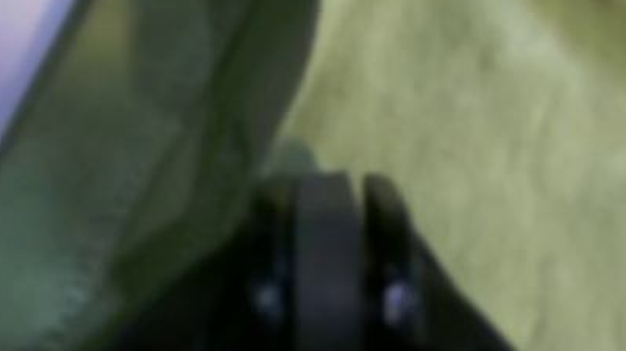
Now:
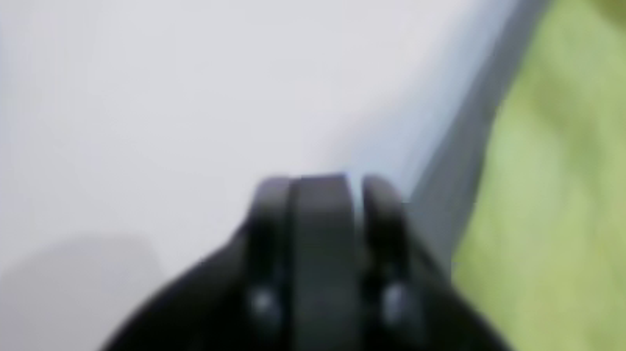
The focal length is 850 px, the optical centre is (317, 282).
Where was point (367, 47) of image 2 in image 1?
out of view
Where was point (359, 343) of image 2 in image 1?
on the gripper
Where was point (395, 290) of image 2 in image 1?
on the gripper
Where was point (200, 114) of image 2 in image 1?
out of view
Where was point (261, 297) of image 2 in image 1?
on the gripper
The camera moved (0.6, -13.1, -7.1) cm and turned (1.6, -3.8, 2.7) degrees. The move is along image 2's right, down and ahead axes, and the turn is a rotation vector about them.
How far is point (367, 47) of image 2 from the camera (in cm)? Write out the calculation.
Match in image 1: out of view, so can't triangulate
Depth ~ 18.6 cm
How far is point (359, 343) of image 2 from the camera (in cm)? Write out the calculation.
Match in image 1: it moves with the camera, so can't triangulate
Depth ~ 9.5 cm
